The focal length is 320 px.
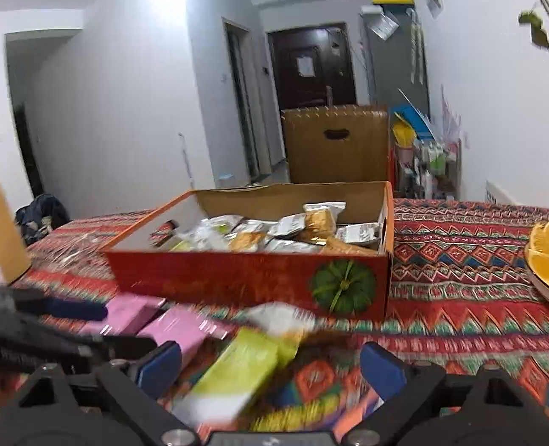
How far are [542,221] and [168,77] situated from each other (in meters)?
2.873

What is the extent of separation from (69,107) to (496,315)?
401.2cm

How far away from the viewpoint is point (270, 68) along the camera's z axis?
4.283 metres

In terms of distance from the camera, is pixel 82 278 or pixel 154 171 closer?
pixel 82 278

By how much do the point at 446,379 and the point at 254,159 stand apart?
3.892 meters

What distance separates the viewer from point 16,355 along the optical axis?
0.351 feet

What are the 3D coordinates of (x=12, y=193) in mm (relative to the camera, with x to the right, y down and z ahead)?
(-2216, -357, 2001)

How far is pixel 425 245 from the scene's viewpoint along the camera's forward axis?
1.216ft

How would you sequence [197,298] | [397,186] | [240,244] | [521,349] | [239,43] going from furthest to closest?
[239,43] > [397,186] > [240,244] > [197,298] > [521,349]

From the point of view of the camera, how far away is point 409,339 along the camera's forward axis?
22.9cm

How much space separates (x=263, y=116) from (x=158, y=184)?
178.2cm

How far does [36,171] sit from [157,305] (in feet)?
15.179

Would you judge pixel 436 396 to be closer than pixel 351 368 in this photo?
Yes

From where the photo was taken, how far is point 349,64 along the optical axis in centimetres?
398.0

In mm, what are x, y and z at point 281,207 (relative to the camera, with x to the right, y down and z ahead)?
(11, -24, 479)

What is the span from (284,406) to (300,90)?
15.206 ft

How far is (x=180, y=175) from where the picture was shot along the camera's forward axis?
288.4 centimetres

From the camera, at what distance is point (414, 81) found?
238.7cm

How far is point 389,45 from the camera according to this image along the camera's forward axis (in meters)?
2.330

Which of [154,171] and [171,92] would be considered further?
[154,171]

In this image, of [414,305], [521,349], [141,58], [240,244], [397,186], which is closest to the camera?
[521,349]

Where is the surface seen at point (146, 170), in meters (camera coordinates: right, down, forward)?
(-1.277, -0.560, 2.971)

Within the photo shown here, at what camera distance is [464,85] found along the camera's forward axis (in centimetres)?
136.1
